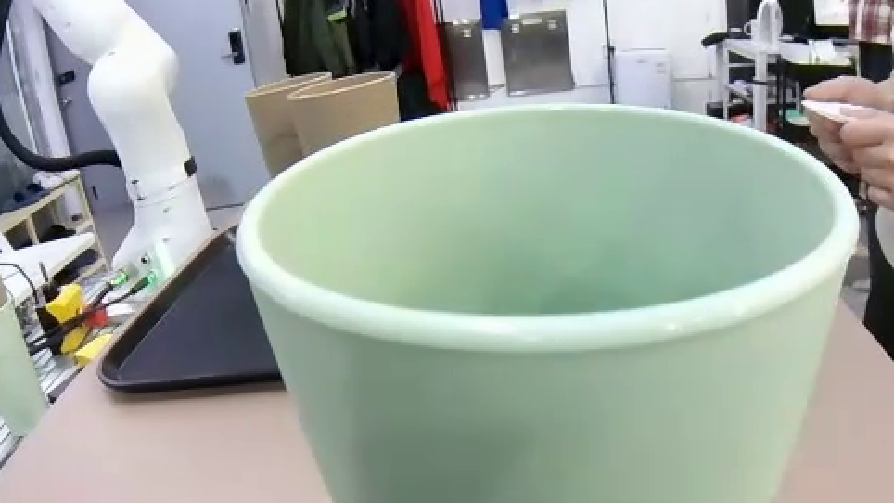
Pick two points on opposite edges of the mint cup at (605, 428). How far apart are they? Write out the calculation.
Real span ≈ 6.0 cm
Edge pixels: (303, 428), (798, 428)
Apparent span = 798 - 303 = 495 px
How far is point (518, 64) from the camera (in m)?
3.977
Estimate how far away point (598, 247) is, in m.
0.124
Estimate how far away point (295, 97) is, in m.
0.459
